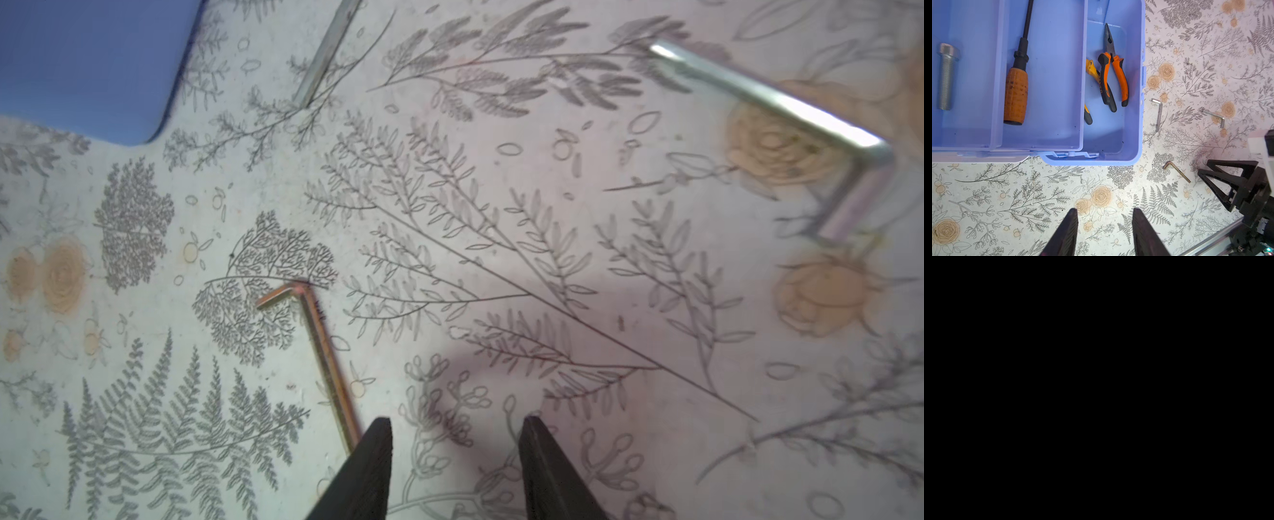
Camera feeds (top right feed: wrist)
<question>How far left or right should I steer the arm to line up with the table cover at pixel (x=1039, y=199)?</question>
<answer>4.7 inches to the left</answer>
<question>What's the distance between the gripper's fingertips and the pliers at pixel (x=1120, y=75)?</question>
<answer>approximately 9.6 inches</answer>
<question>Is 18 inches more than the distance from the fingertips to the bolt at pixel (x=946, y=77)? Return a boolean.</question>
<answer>true</answer>
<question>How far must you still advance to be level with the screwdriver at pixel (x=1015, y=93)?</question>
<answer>approximately 4.5 inches</answer>
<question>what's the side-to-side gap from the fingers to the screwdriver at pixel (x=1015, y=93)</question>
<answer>4.1 inches to the left</answer>
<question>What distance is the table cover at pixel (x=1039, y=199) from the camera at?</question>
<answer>approximately 10.4 inches</answer>
